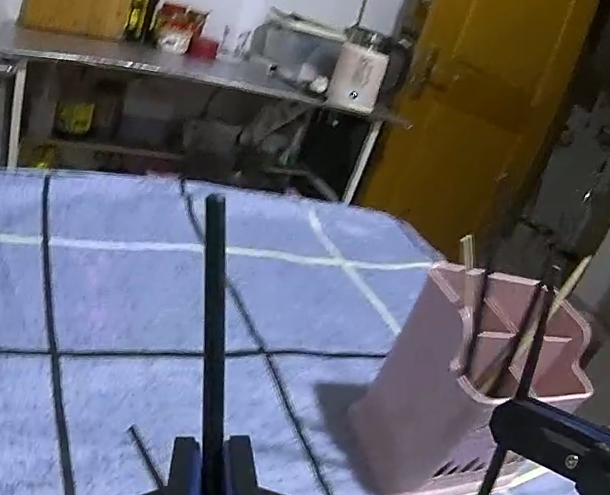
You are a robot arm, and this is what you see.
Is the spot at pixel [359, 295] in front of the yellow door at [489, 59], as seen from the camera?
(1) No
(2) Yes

2

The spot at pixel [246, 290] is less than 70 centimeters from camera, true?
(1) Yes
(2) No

1

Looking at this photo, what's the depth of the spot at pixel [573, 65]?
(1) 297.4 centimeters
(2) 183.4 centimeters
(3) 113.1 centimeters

2

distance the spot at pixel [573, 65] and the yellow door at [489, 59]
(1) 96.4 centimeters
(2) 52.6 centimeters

2

